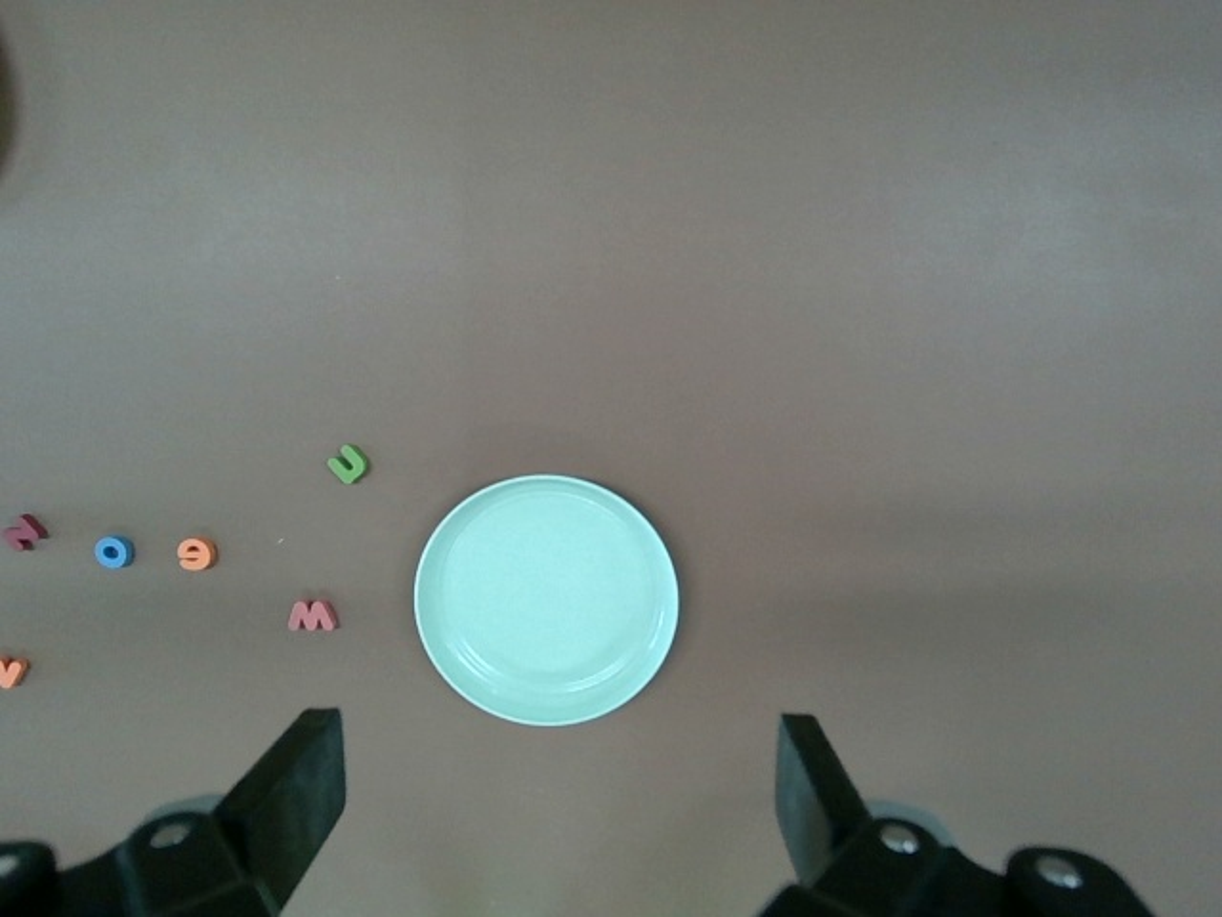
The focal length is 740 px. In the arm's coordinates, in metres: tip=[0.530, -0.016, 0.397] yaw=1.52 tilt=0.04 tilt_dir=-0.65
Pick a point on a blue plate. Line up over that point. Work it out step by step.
Blue plate: pixel (545, 577)
Going straight down, the gripper lands at: (607, 462)
Offset right in the picture ≈ -0.050 m
Offset up in the picture ≈ -0.090 m
Picture right, in the arm's axes = (cos(yaw), sin(yaw)) = (cos(1.52), sin(1.52)) = (0.051, 0.999)
Picture up, in the arm's axes = (-sin(yaw), cos(yaw)) = (-0.999, 0.051)
Move = offset right × picture right + offset up × picture up = -0.050 × (0.051, 0.999) + (-0.090) × (-0.999, 0.051) = (0.087, -0.055) m
Target = tip + move = (0.530, -0.016) + (0.087, -0.055) = (0.617, -0.071) m
Length of the move = √(0.087² + (-0.055)²) = 0.103 m
Lined up already (within 0.02 m)? 0.103 ≥ 0.02, so no
